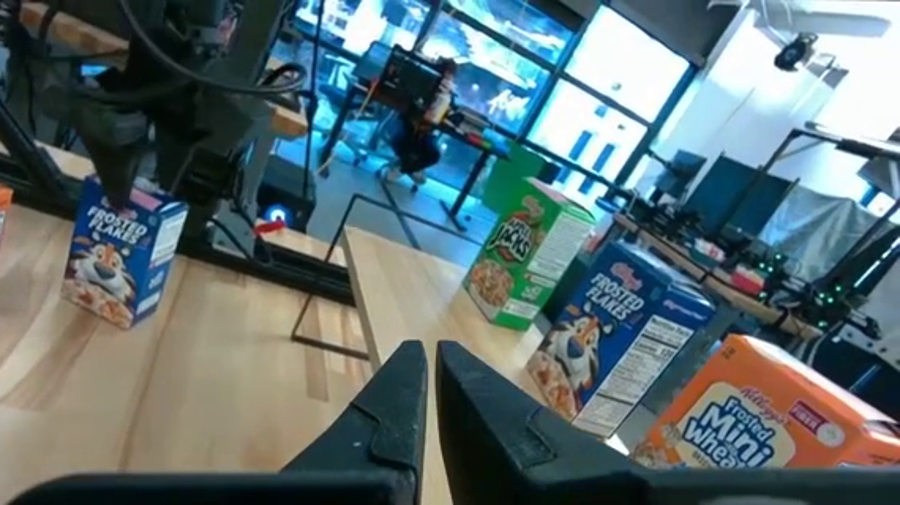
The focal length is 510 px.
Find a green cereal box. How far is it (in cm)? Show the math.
Location: (543, 228)
Endpoints: (488, 317), (562, 196)
Span in pixels = √((562 − 488)² + (317 − 196)²) = 142 px
Physical span ≈ 12.3 cm
Depth = focal length × physical span ÷ span in pixels = 510 × 12.3 ÷ 142 = 44.2 cm
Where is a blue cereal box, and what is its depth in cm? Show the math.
Location: (638, 310)
Endpoints: (570, 300), (658, 375)
Span in pixels = √((658 − 570)² + (375 − 300)²) = 116 px
Physical span ≈ 7.9 cm
Depth = focal length × physical span ÷ span in pixels = 510 × 7.9 ÷ 116 = 34.7 cm
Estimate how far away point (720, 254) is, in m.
3.535
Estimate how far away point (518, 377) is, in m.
0.392
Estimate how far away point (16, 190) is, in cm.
55.1
